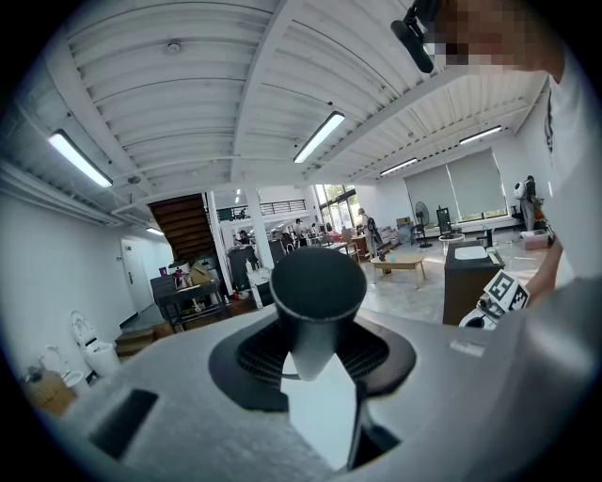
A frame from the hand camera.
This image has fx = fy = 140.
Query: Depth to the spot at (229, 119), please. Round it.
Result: Approximately 134 centimeters
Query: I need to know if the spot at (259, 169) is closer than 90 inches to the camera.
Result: No
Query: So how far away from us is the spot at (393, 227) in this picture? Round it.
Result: Approximately 558 centimeters
